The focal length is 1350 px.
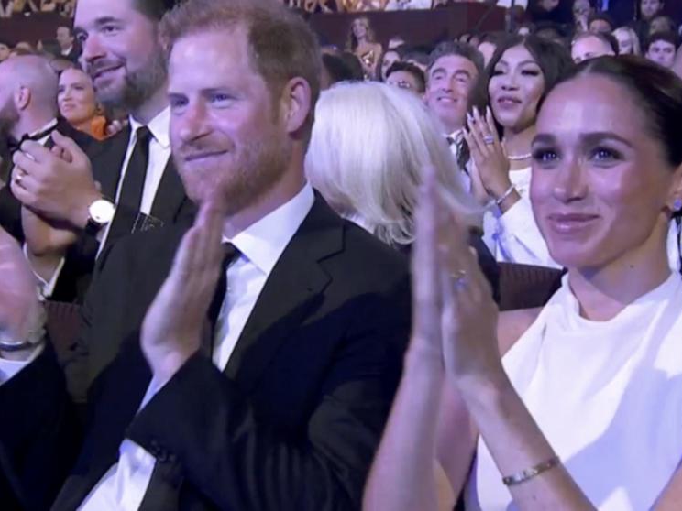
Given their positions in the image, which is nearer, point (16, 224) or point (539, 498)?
point (539, 498)

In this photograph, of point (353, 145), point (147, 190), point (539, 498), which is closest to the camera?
point (539, 498)

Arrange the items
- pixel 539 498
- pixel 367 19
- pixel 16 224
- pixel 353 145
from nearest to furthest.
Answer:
pixel 539 498, pixel 353 145, pixel 16 224, pixel 367 19

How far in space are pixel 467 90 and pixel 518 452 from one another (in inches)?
161

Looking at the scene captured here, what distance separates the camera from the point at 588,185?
194 cm

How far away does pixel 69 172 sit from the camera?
9.47ft

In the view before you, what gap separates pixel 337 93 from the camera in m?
2.69

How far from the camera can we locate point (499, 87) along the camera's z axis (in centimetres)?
468

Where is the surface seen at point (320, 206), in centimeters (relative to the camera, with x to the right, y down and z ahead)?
(-3, -8, 214)

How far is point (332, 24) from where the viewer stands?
471 inches

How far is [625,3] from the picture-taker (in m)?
11.1

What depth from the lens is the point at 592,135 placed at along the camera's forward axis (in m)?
1.94

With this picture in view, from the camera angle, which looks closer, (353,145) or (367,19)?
(353,145)

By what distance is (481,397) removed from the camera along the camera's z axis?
1651 mm

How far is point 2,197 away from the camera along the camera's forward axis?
3.90m

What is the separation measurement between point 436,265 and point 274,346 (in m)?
0.44

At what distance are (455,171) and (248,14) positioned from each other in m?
0.80

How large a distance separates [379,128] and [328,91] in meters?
0.19

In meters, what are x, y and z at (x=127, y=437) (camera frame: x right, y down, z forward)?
(-0.30, 0.26, 1.90)

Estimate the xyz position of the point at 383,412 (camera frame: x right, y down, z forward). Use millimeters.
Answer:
(62, 229, 1965)

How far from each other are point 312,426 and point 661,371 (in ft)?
1.63

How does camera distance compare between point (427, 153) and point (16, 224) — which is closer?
point (427, 153)

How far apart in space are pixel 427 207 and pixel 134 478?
67 centimetres
